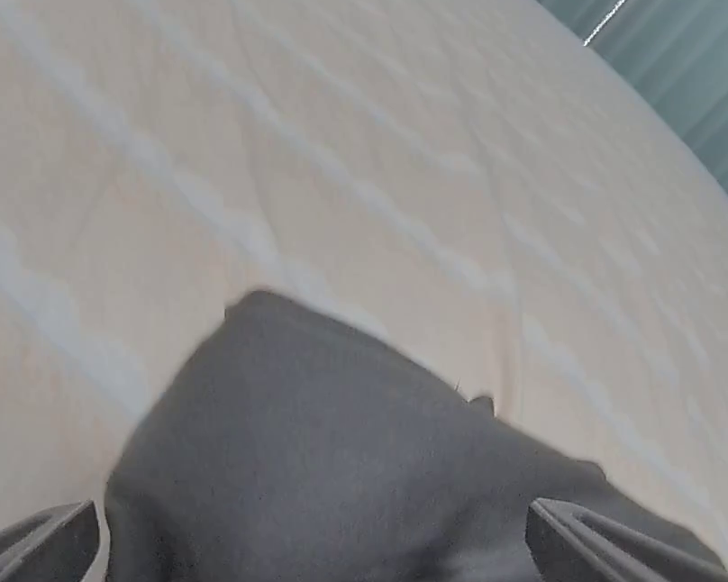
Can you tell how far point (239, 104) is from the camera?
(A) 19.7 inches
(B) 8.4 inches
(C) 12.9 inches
(B) 8.4 inches
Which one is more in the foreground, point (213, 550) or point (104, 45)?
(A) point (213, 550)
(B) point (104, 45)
(A) point (213, 550)
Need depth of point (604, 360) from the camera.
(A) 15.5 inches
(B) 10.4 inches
(B) 10.4 inches
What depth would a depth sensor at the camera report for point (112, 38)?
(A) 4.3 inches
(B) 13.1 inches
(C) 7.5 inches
(C) 7.5 inches
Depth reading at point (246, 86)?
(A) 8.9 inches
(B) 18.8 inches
(A) 8.9 inches
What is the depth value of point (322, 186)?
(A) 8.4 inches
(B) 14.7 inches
(A) 8.4 inches
